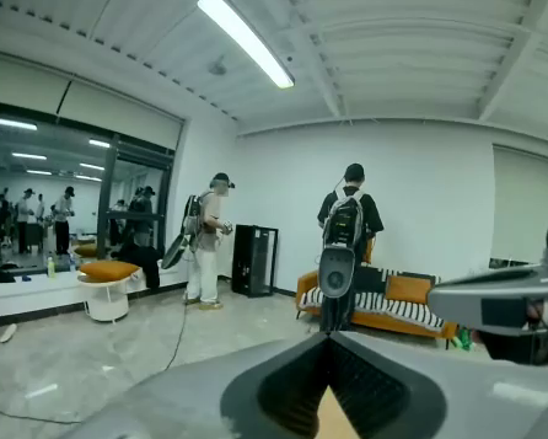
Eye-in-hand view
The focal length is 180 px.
Input: What's the length of the vector from the spot at pixel (268,214) to the spot at pixel (469,164)? Use feet.
Output: 9
Input: From this vantage point, how far off is the person at (348,220)? Use feet.
Output: 5
Input: Using depth, how far is the person at (348,220) from the spot at pixel (237,78)? Use feet.
Output: 7
Input: What's the distance to the spot at pixel (301,233) from the camera position? Use feet.
Output: 8
Input: Let me know the depth of the spot at pixel (268,214). Use feet.
Output: 9
Input: Tell me if the spot at pixel (385,79) is nearer to the camera than 2.3 ft. Return a boolean.
Output: false
